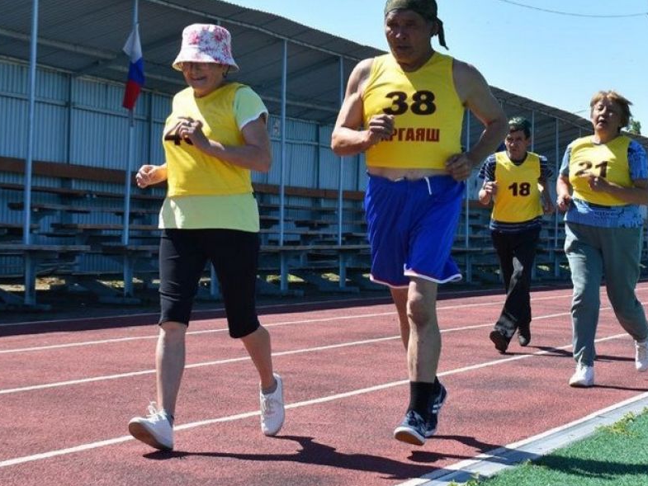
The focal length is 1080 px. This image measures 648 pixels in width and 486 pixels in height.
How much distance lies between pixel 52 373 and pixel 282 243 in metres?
10.1

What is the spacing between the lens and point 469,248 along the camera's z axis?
2357cm

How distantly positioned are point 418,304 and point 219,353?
4.48m

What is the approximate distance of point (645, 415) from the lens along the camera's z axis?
6441 mm

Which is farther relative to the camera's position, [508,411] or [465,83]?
[508,411]

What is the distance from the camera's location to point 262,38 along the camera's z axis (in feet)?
60.3

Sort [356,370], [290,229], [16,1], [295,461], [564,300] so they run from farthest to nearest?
1. [290,229]
2. [564,300]
3. [16,1]
4. [356,370]
5. [295,461]

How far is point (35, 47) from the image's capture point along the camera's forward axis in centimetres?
1387

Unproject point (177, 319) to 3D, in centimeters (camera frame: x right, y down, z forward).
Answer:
(-71, 37, 526)

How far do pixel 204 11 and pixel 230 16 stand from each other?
1.56ft

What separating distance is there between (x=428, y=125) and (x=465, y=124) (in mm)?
20425

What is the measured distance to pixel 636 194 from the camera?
24.5ft

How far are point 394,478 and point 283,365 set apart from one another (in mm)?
4100

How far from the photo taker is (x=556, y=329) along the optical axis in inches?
501

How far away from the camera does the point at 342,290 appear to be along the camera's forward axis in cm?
1991

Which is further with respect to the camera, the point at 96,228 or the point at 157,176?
the point at 96,228

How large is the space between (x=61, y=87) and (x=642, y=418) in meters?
15.5

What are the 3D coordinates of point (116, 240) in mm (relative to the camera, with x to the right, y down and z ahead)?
(-3579, -43, 18700)

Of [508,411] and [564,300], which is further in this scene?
[564,300]

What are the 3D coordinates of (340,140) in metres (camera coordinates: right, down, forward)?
(0.08, -0.52, 5.49)

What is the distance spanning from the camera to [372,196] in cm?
550

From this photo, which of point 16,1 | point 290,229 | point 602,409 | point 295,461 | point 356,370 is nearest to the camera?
point 295,461

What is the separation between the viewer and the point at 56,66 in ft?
63.5
